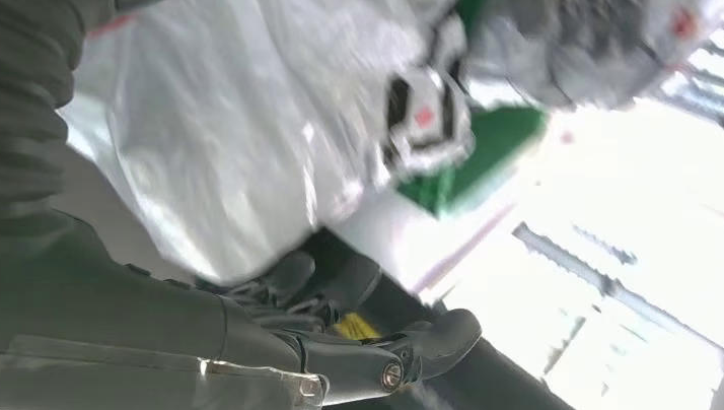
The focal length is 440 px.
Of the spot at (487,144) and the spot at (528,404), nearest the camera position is the spot at (528,404).
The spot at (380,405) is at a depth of 0.349 m.
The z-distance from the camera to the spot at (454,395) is 0.358 m.
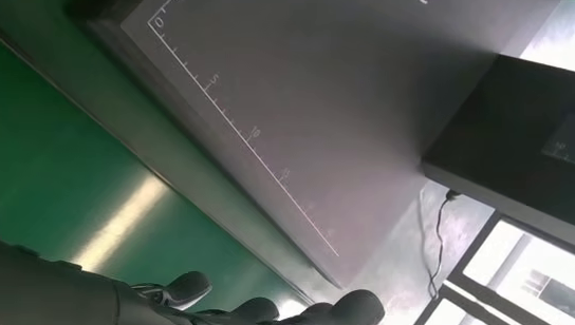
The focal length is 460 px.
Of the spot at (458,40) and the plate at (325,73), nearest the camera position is the plate at (325,73).
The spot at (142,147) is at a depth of 0.276 m.
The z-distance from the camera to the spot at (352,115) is 0.355 m.
